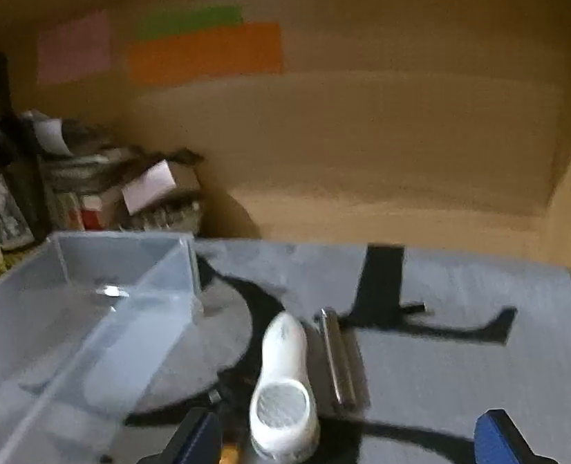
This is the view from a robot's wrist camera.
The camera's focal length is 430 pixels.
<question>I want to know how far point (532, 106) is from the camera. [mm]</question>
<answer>~406mm</answer>
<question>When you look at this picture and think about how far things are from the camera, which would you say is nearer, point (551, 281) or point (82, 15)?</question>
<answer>Point (551, 281)</answer>
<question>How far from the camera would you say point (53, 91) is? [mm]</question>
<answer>~551mm</answer>
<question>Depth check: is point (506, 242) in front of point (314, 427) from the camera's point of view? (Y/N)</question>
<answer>N</answer>
